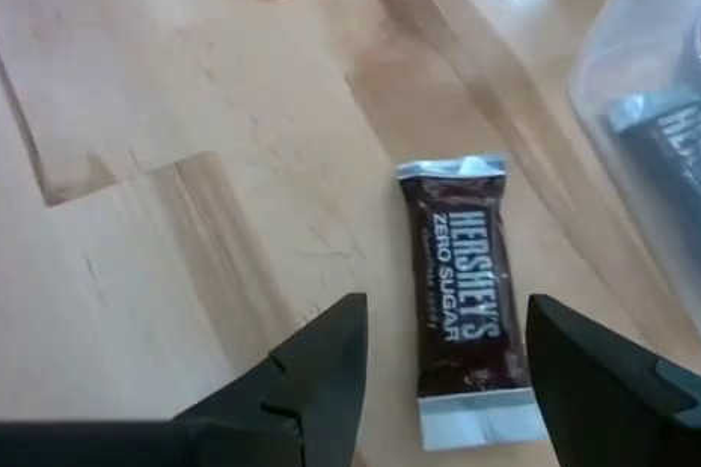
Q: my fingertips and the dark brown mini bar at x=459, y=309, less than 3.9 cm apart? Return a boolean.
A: True
